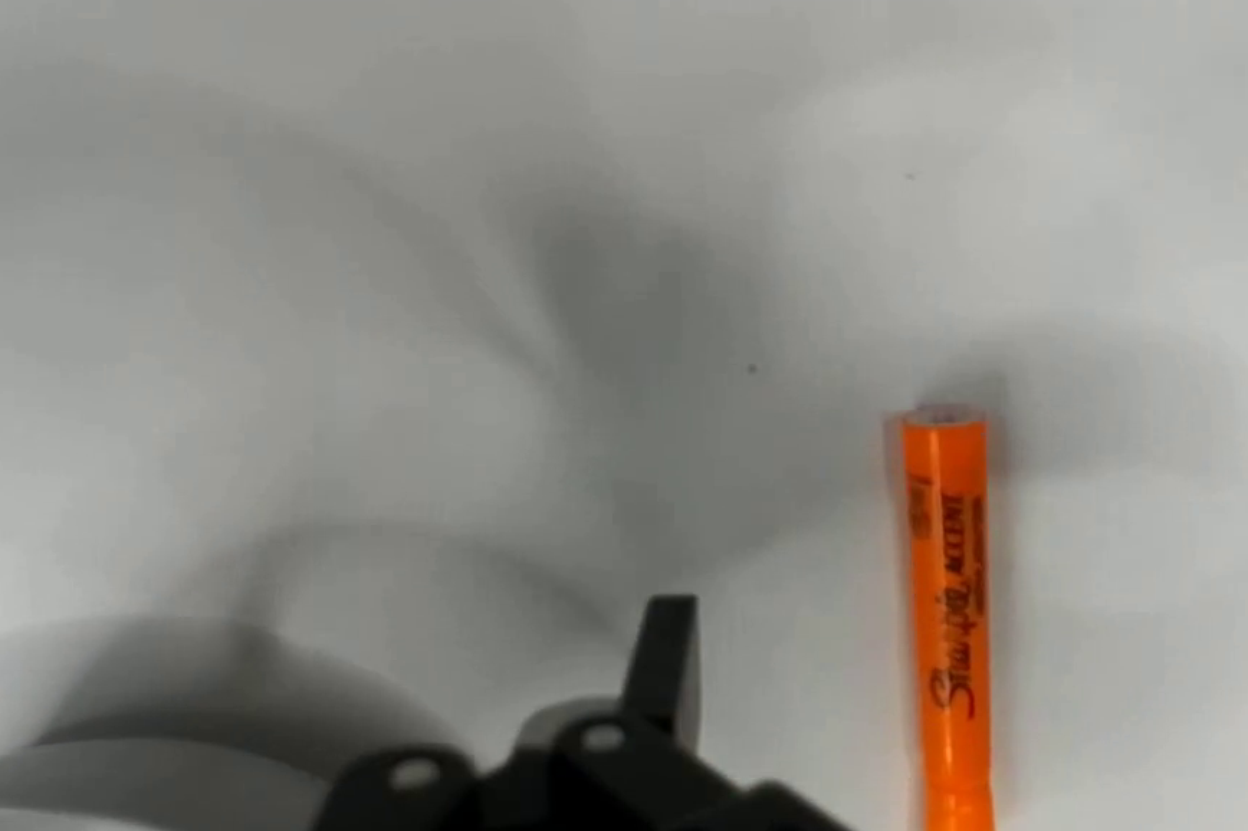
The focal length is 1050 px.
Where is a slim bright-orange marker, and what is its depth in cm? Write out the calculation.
Pixel: (952, 627)
Edge pixels: (911, 642), (989, 640)
Span in the image = sqrt((989 - 911)**2 + (642 - 640)**2) = 78 px
True span ~ 1.8 cm
Distance = focal length * true span / span in the image = 1050 * 1.8 / 78 = 24.2 cm
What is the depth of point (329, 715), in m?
0.26
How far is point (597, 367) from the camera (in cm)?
23.4
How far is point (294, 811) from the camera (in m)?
0.22
